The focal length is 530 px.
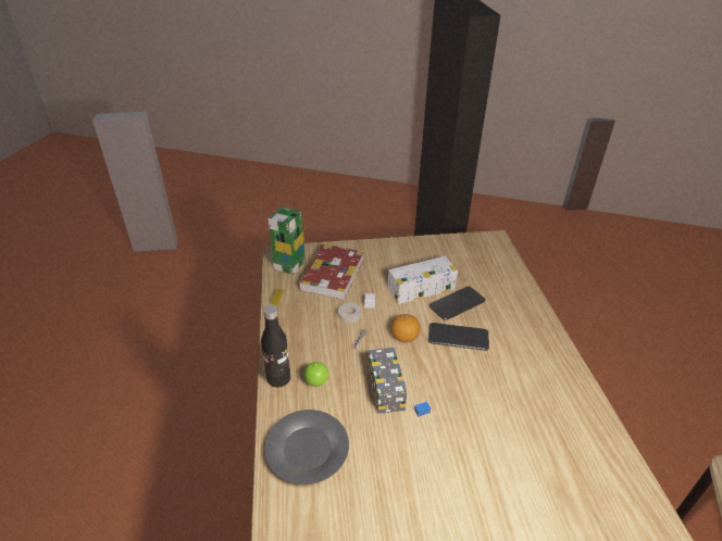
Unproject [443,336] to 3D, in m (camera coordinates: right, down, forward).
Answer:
(0.217, 0.175, 1.414)

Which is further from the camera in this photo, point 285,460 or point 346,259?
point 346,259

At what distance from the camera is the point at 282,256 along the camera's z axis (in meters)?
1.59

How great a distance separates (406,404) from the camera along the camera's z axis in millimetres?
1250

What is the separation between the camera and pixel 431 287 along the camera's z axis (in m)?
1.53

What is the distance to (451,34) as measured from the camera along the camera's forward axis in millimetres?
2119

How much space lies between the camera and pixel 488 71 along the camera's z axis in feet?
6.65

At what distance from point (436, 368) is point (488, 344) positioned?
0.16 metres

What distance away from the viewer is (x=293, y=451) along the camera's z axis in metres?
1.14

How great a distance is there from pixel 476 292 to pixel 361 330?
1.233 ft

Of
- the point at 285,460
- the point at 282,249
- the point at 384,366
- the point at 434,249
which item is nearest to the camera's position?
the point at 285,460

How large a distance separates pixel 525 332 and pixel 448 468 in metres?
0.48

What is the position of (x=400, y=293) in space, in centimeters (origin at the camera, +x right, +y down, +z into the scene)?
(11.2, 6.6, 149.9)

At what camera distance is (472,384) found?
51.23 inches

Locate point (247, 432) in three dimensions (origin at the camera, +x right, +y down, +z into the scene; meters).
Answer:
(-0.454, 0.649, 2.101)

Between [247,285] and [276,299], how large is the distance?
1.35 metres

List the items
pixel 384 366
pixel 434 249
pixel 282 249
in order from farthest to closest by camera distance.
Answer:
pixel 434 249, pixel 282 249, pixel 384 366

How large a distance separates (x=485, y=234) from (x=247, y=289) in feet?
4.71

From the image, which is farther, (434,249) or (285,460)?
(434,249)

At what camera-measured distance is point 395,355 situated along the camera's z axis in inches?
50.20

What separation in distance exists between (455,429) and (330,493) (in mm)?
315

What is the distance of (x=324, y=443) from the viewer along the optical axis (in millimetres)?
1160
